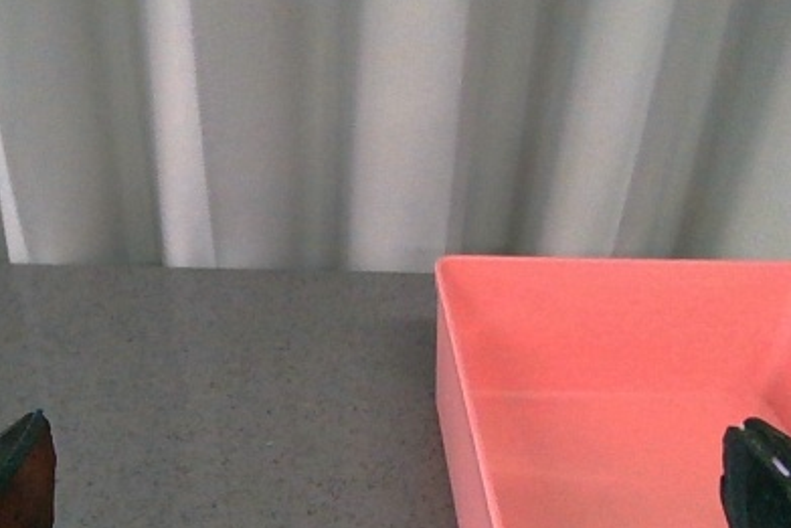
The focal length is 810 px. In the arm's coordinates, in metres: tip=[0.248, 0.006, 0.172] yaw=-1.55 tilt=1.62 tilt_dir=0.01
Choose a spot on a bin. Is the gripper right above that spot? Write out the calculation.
Bin: pixel (613, 472)
Going straight down, the gripper lands: below the image
Gap right in the image ≈ 0.177 m
Gap up in the image ≈ 0.301 m
Image right, in the arm's axes = (cos(yaw), sin(yaw)) = (cos(-1.55), sin(-1.55)) = (0.021, -1.000)
Image up, in the arm's axes = (-sin(yaw), cos(yaw)) = (1.000, 0.021)
Move = gap right × image right + gap up × image up = 0.177 × (0.021, -1.000) + 0.301 × (1.000, 0.021) = (0.305, -0.171) m
Target = tip + move = (0.248, 0.006) + (0.305, -0.171) = (0.553, -0.165) m
Length of the move = √(0.305² + (-0.171)²) = 0.350 m
Lined up (within 0.02 m)? 0.350 ≥ 0.02, so no
